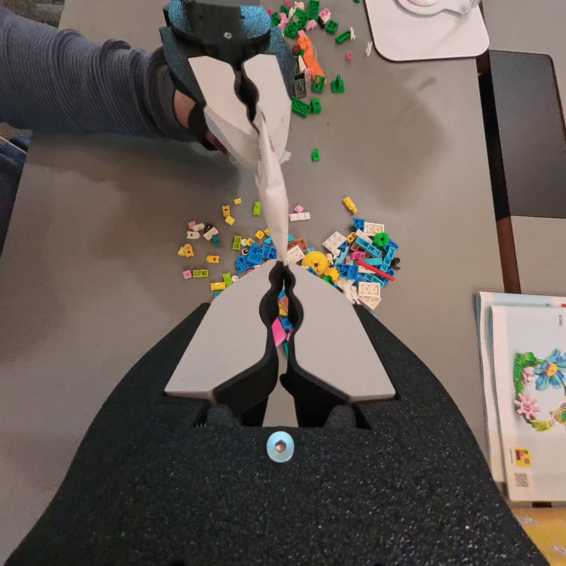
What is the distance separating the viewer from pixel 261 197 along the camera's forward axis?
138 mm

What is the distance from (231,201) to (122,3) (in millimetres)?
333

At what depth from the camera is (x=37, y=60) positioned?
9.03 inches

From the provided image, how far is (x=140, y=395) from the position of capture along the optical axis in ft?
0.204

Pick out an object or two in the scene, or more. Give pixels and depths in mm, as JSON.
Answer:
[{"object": "grey table", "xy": [91, 215], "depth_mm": 278}, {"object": "instruction booklets", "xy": [533, 392], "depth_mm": 258}, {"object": "white paper bag", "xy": [273, 196], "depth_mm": 123}]

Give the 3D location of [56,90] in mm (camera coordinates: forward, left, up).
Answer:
(240, 229, 195)

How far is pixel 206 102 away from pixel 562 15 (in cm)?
59.2

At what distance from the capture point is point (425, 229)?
29.2 centimetres

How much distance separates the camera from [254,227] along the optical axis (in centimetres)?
28.3

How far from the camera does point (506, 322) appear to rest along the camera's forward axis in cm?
26.5

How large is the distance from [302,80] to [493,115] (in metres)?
0.272

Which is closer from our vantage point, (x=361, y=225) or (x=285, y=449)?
(x=285, y=449)

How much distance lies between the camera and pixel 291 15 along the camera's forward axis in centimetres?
33.3

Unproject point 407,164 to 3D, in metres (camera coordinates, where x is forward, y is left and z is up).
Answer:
(0.306, -0.161, 0.152)

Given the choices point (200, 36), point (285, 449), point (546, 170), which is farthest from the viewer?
point (546, 170)

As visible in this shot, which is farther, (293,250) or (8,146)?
(8,146)

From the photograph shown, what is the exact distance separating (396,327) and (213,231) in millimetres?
236

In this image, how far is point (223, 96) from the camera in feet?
0.510
